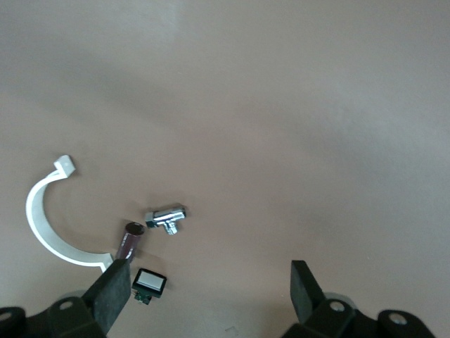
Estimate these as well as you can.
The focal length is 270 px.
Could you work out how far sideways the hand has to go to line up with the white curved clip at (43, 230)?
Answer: 279 mm left
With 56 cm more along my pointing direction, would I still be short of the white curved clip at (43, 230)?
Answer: no
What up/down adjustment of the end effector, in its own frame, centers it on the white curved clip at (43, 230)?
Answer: 52 mm down
